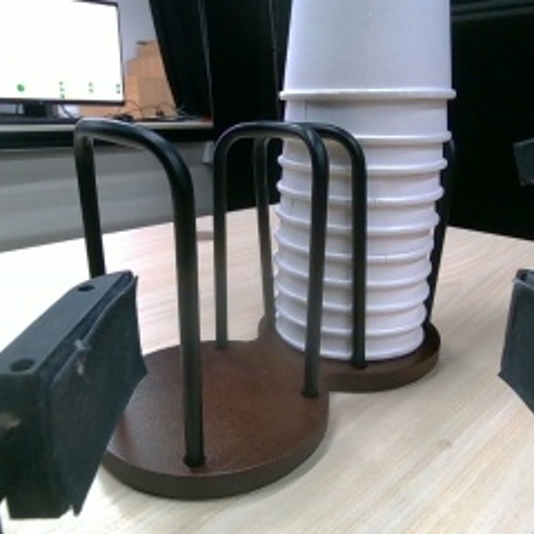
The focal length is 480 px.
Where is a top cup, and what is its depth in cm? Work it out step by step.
Location: (366, 43)
Edges: (288, 45), (448, 45)
Size in the image = 448 - 288 = 160 px
True size: about 7.3 cm
Distance = focal length * true size / size in the image = 480 * 7.3 / 160 = 21.9 cm
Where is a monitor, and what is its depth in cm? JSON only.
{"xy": [30, 52], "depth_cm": 153.3}
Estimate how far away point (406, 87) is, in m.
0.21
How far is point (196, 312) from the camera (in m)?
0.15
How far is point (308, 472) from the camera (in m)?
0.19
